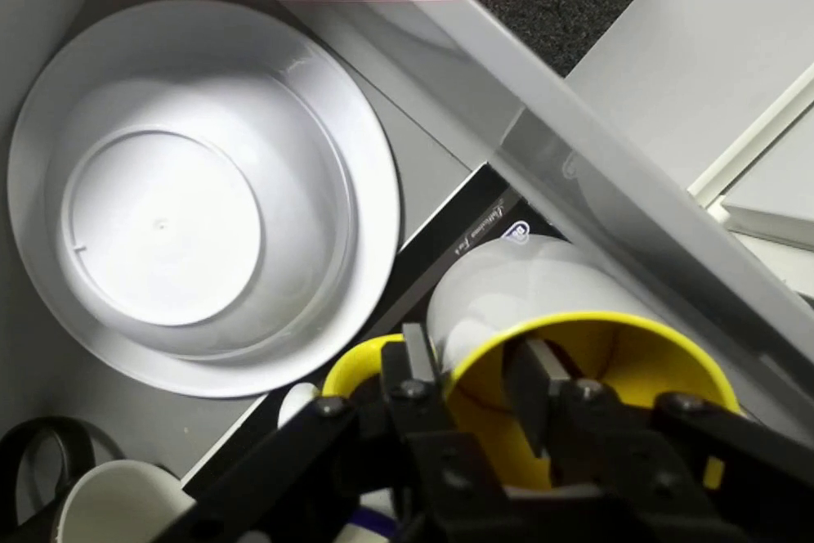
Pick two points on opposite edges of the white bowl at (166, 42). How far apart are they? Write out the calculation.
Actual size ≈ 16.6 cm
Edges: (46, 302), (361, 92)
Apparent size = √((361 - 46)² + (302 - 92)²) = 379 px
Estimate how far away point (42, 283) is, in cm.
24.8
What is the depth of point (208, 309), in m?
0.201
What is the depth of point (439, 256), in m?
0.237
